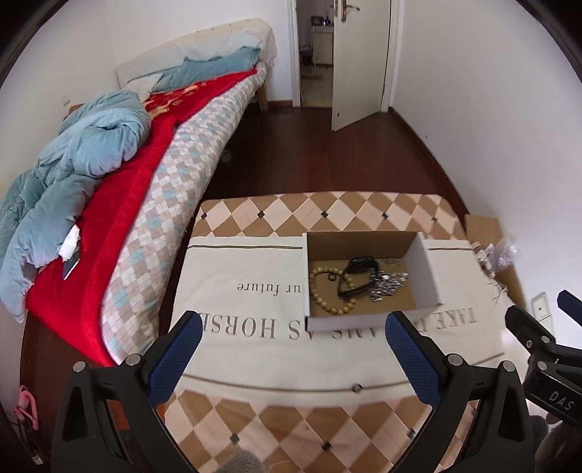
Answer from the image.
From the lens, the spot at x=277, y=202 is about 17.5 in away.
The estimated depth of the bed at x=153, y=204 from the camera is 17.4 in.
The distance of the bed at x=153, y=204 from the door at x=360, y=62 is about 67.0 in.
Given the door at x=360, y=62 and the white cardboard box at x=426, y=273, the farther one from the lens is the door.
